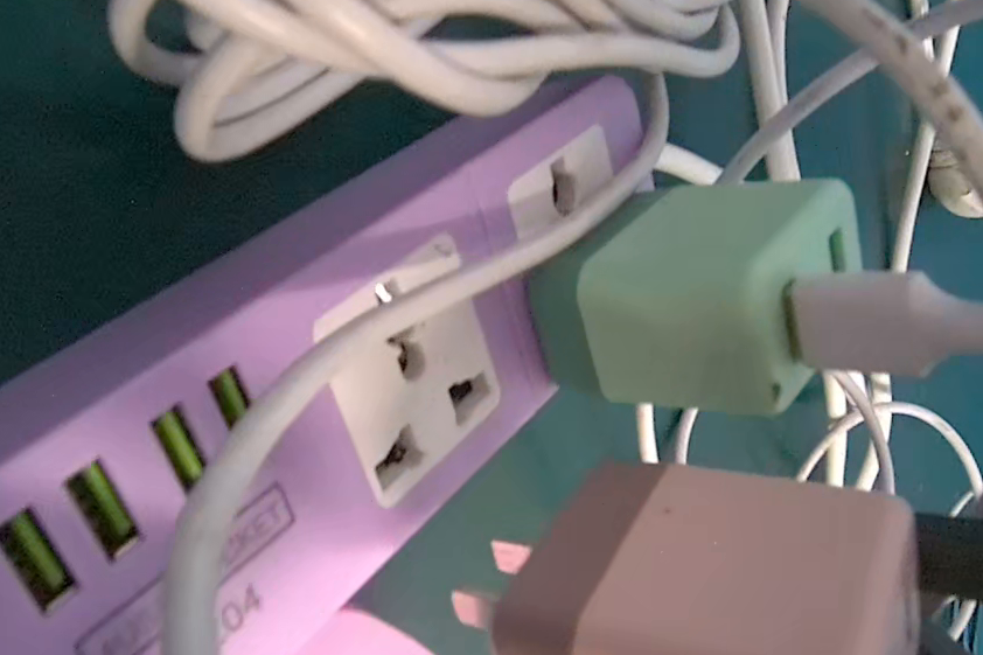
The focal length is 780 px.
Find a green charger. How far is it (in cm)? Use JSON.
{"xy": [664, 322], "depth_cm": 13.5}
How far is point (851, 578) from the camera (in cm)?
10.4
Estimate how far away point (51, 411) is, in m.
0.101
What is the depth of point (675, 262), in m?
0.137
